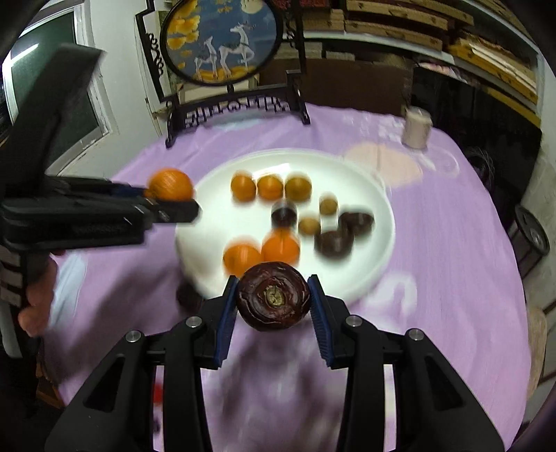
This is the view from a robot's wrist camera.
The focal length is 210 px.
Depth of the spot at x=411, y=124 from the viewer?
35.5 centimeters

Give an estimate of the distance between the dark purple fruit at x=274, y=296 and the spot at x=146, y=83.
159.6 centimeters

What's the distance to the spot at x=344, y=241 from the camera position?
20.6 centimeters

